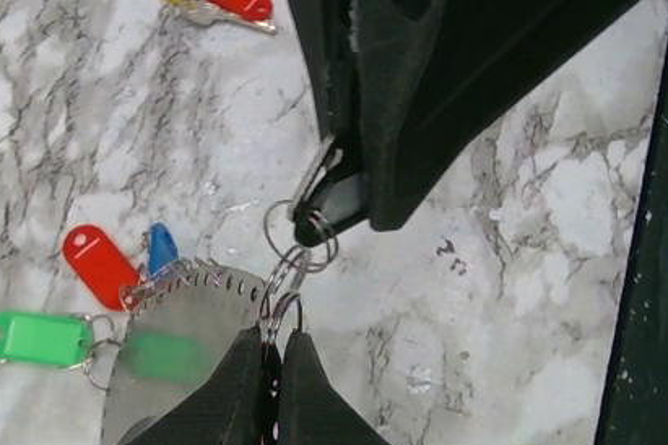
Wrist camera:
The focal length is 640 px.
**Question:** If a robot that mixes up left and right were told to grab the one on the left in this view, which of the blue key at column 161, row 244 or the green key at column 25, row 336 would it grab? Format: JSON
**Answer:** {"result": "the blue key"}

**Question:** If the photo is flipped horizontally, on which side of the green key at column 25, row 336 would the blue key at column 161, row 244 appear: right or left? Format: JSON
**Answer:** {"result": "left"}

